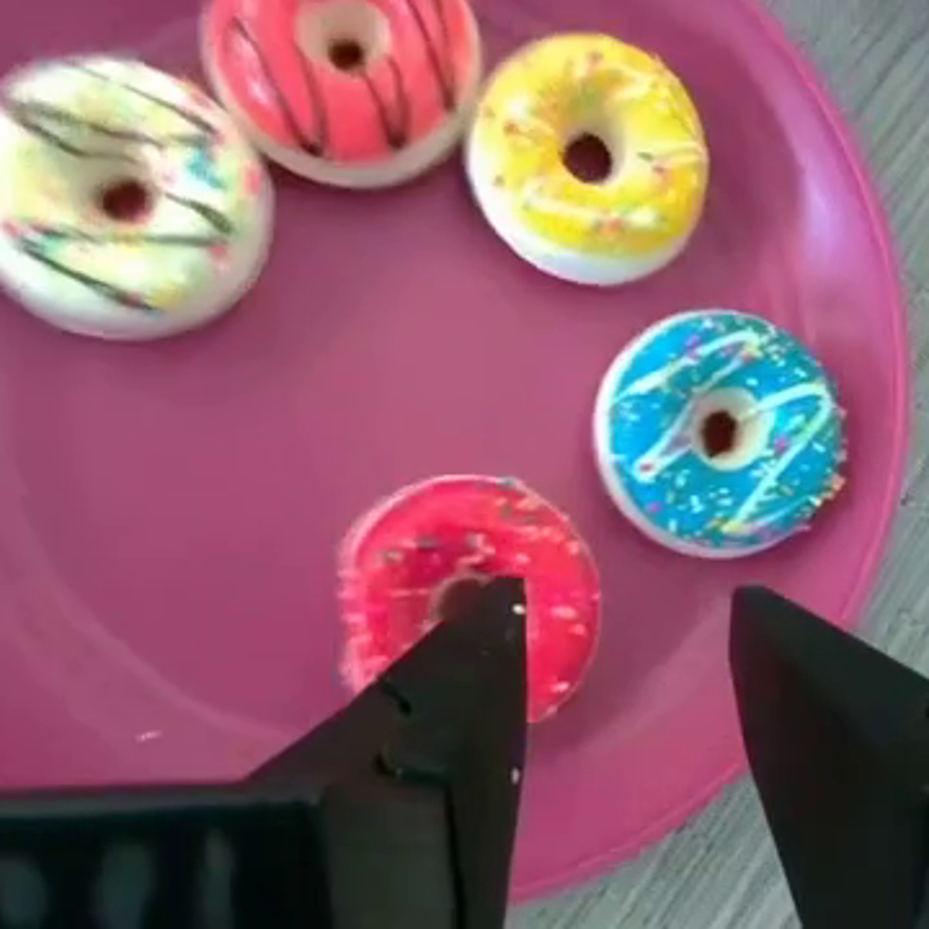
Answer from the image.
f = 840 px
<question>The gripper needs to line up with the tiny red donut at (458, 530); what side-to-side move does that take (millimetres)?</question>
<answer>Left by 32 millimetres.</answer>
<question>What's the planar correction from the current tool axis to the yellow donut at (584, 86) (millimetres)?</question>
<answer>Left by 6 millimetres, up by 72 millimetres.</answer>
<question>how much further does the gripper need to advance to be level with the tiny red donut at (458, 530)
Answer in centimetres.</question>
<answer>6.1 centimetres.</answer>
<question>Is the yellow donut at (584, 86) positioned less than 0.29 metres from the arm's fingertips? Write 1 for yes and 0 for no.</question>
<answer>1</answer>
